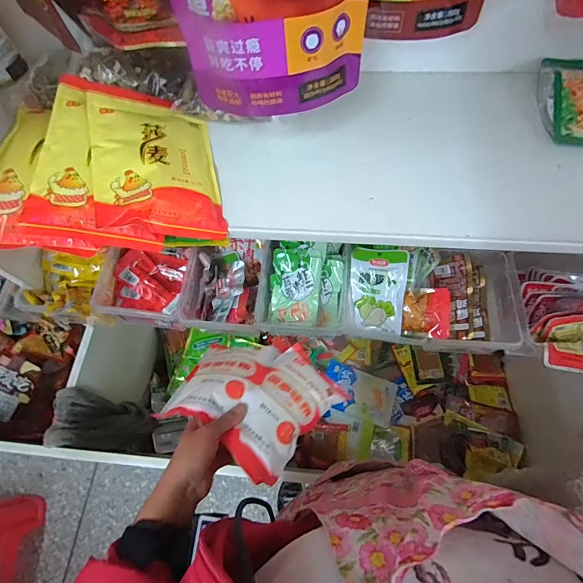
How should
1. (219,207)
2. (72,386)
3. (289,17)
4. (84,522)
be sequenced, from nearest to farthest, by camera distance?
(289,17) < (219,207) < (72,386) < (84,522)

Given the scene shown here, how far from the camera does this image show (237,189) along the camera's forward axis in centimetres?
47.0

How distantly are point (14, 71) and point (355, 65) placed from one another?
1.595 feet

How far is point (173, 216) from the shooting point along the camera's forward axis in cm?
41.1

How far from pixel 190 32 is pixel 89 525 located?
147.7 cm

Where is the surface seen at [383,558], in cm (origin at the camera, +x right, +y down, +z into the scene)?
(5.2, 15.0, 20.2)

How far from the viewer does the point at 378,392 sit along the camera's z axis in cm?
118.1

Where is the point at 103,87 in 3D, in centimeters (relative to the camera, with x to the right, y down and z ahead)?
(-25.0, -27.1, 47.5)

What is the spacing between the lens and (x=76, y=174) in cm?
41.7

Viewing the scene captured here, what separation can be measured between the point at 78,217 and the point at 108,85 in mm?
204

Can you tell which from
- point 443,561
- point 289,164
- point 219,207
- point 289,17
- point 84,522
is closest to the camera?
point 443,561

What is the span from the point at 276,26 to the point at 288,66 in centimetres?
4.0

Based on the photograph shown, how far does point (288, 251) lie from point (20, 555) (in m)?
1.384

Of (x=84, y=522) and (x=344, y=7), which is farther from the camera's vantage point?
(x=84, y=522)

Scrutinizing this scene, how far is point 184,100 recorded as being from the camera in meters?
0.498

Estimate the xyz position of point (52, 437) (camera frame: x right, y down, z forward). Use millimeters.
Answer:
(-518, 316, 777)

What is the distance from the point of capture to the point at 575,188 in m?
0.438

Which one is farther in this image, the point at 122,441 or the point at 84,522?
the point at 84,522

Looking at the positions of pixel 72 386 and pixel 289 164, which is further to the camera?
pixel 72 386

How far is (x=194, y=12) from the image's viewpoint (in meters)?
0.349

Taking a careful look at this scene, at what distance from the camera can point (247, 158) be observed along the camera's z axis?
49.1 cm

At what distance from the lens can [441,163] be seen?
476 millimetres

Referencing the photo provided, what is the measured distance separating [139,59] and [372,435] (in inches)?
43.94
